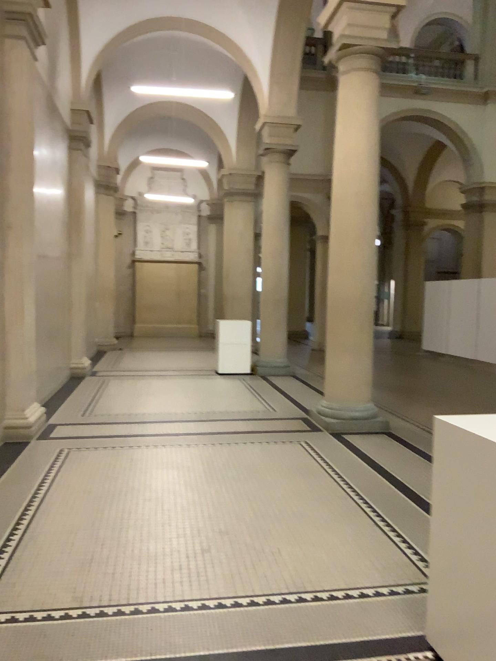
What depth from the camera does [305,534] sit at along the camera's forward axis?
342cm

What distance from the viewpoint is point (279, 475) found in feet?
14.8

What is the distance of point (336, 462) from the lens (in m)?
4.85

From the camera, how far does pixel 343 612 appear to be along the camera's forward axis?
102 inches

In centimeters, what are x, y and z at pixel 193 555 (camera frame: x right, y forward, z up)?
(-31, 312, -128)

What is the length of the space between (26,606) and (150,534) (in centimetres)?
90

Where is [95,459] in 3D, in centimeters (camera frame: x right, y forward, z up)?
(-133, 479, -114)

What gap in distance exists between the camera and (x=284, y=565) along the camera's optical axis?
3.02 metres

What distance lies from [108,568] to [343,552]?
1318 mm

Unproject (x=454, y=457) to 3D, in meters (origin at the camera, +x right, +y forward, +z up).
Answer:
(0.79, 2.12, -0.49)

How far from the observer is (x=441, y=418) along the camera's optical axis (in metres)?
2.29

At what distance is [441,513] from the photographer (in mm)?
2232

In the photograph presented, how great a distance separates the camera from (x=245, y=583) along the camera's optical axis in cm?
283

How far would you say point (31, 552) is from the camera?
3.13 m
